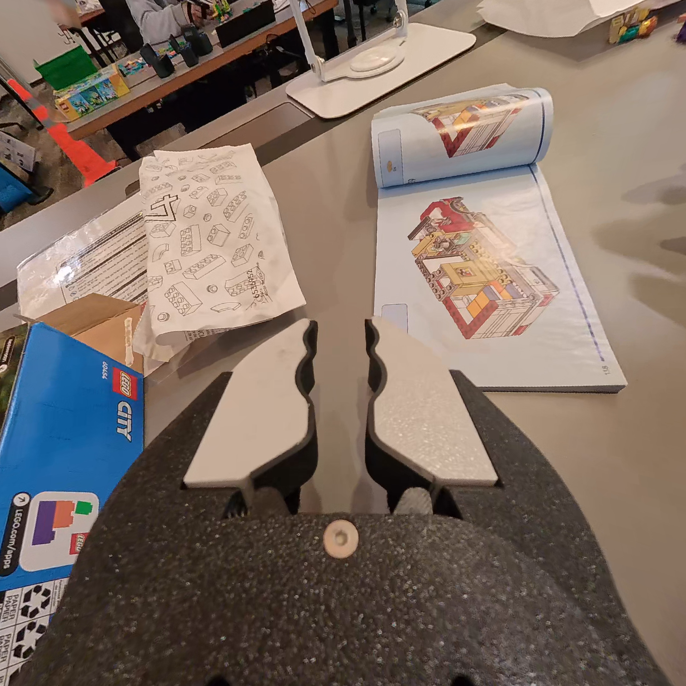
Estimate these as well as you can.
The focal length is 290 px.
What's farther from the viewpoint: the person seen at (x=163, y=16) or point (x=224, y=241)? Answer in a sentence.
Between point (x=224, y=241) and the person seen at (x=163, y=16), the one that lies farther from the camera is the person seen at (x=163, y=16).
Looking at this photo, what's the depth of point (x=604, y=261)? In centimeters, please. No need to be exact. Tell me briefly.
From the lens, point (x=604, y=261) is about 18 cm away.
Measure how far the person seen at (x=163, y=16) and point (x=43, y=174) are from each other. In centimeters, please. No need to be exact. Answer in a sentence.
The actual distance between the person seen at (x=163, y=16) and point (x=43, y=174) is close to 268 cm.
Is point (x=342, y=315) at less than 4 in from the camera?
no
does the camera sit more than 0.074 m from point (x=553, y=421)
yes
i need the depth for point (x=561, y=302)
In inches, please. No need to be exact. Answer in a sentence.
Seen from the camera, point (x=561, y=302) lies at a depth of 7 in.
